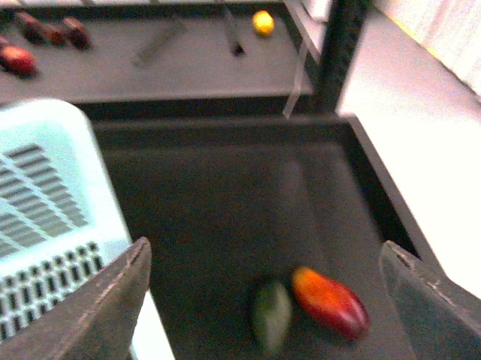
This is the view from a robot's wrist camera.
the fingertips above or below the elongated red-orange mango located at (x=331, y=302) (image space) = above
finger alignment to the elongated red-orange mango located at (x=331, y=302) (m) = right 0.120; down 0.290
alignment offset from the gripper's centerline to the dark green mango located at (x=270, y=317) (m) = right 0.033; down 0.297
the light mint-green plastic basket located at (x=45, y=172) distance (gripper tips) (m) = 0.268
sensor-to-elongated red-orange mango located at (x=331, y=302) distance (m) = 0.425
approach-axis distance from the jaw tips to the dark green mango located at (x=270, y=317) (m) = 0.188
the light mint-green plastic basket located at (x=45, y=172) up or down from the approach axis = down
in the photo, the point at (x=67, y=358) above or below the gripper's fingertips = below
